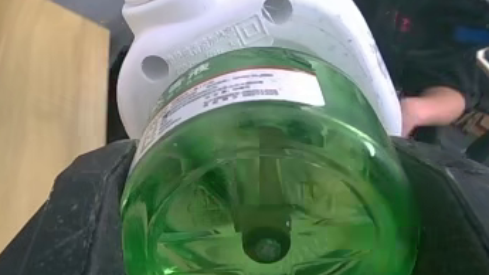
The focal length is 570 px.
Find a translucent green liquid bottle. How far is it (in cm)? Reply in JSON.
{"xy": [272, 227], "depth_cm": 8.0}
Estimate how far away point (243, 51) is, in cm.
9.8
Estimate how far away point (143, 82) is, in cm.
10.8
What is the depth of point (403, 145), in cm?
8.8
